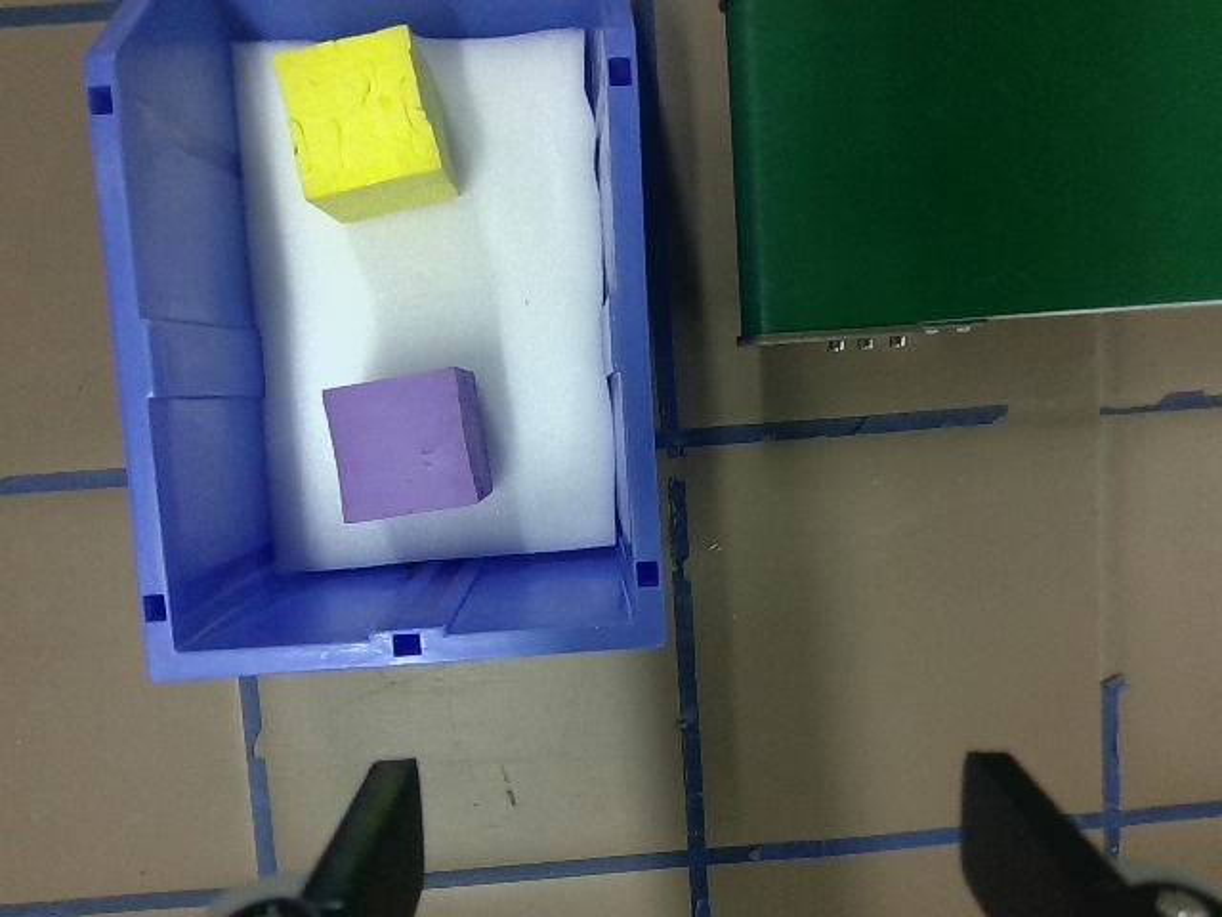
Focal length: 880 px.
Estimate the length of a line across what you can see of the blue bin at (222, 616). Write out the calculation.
Real span ≈ 19.7 cm
Edge pixels: (116, 342), (646, 309)
Apparent span = √((646 − 116)² + (342 − 309)²) = 531 px
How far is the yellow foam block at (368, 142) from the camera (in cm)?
36.8
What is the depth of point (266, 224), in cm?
42.5
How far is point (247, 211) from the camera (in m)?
0.424
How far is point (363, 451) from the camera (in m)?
0.378
